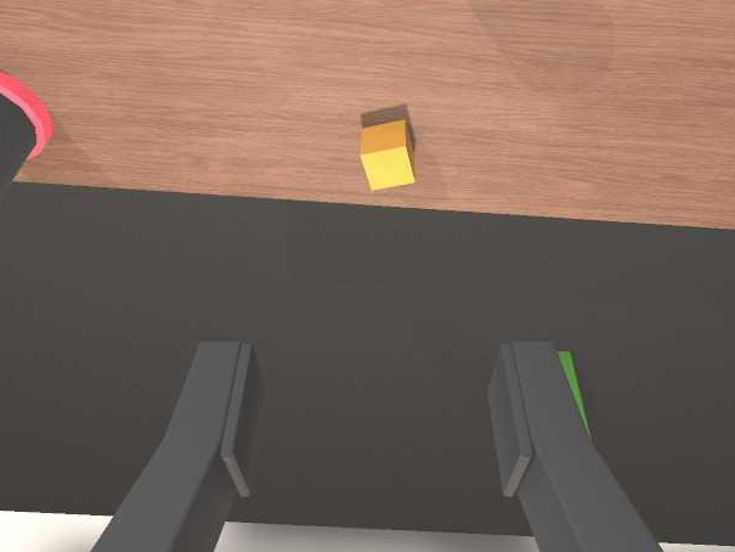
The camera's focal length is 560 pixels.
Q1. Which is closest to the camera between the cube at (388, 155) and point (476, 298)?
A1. the cube at (388, 155)

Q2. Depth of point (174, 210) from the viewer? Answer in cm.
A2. roughly 191 centimetres

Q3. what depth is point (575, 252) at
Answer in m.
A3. roughly 1.99 metres

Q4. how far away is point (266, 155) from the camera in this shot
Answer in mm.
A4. roughly 572 millimetres

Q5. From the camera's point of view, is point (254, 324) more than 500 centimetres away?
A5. no

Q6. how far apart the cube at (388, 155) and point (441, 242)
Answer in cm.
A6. roughly 148 centimetres

